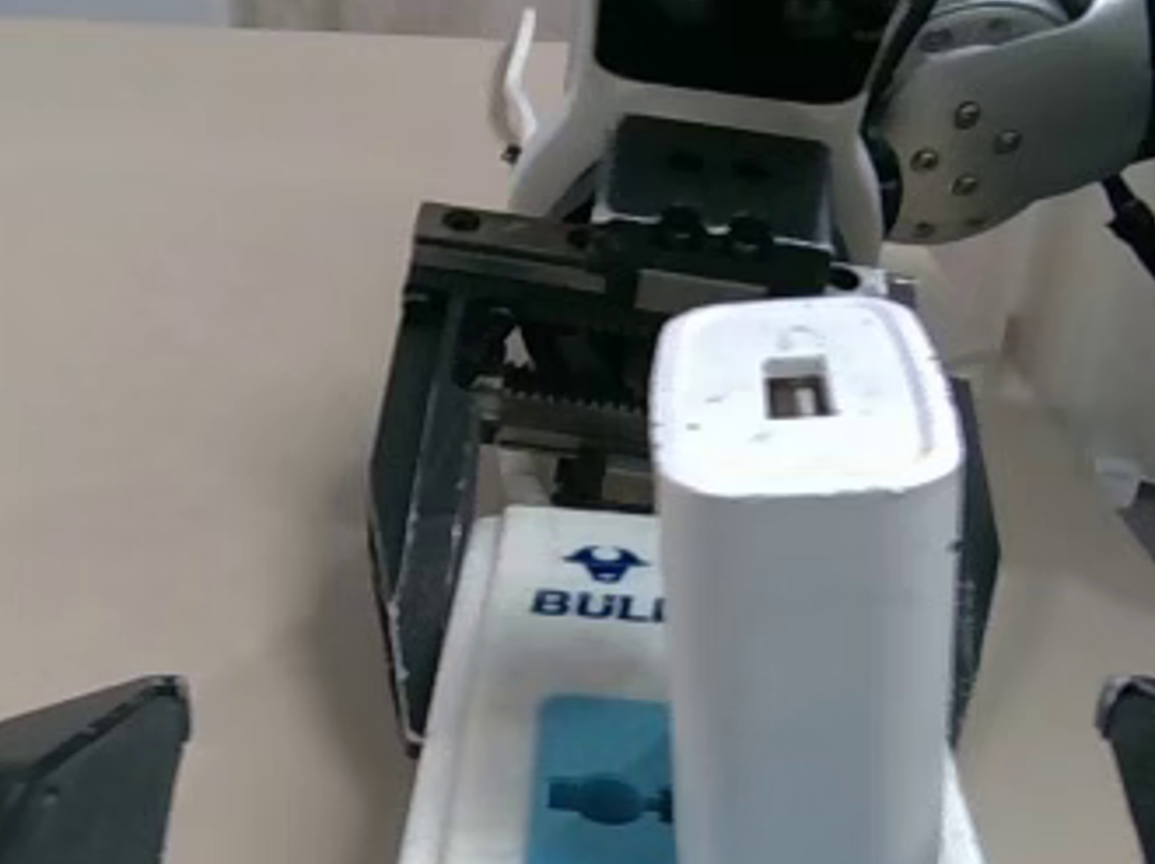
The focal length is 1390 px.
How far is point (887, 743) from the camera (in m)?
0.11
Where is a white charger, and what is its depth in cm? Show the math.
Location: (799, 617)
Endpoints: (666, 634), (952, 616)
Apparent size = sqrt((952 - 666)**2 + (634 - 616)**2) = 287 px
True size ~ 2.1 cm
Depth = focal length * true size / apparent size = 1390 * 2.1 / 287 = 10.2 cm
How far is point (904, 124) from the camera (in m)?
0.27
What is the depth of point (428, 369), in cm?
20.5
